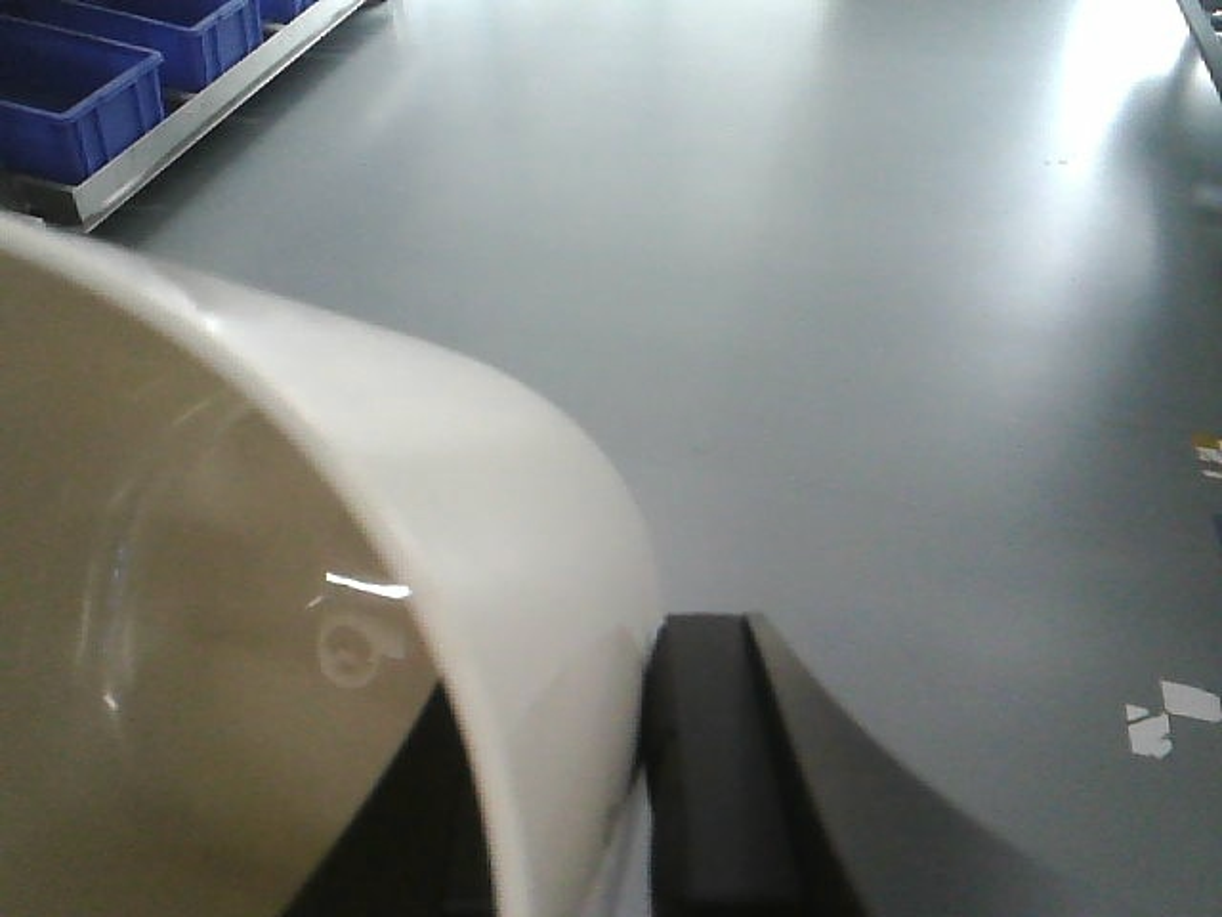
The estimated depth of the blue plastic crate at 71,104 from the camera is 2096 mm.
